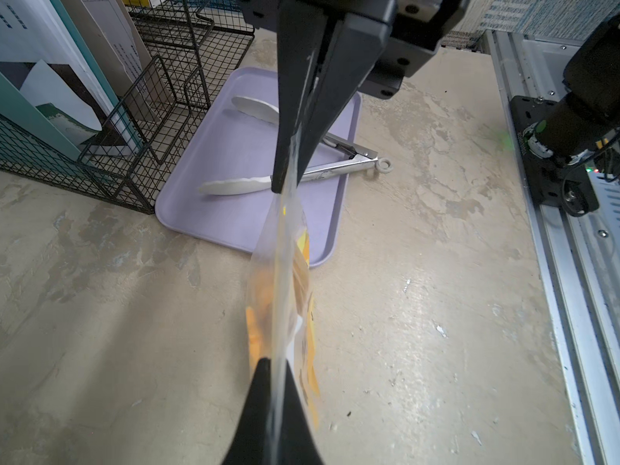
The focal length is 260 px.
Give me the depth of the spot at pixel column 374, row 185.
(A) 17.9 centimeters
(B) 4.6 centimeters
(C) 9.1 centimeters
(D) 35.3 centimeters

(D) 35.3 centimeters

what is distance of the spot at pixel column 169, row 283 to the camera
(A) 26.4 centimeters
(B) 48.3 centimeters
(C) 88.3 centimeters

(A) 26.4 centimeters

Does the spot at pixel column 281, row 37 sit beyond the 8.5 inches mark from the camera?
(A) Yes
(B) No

(B) No

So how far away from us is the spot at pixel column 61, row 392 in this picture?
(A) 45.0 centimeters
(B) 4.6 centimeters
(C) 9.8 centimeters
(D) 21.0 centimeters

(D) 21.0 centimeters

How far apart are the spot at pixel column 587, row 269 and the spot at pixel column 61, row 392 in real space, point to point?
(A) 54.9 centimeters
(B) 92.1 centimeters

(A) 54.9 centimeters

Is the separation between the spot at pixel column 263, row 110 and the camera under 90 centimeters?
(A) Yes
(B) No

(A) Yes

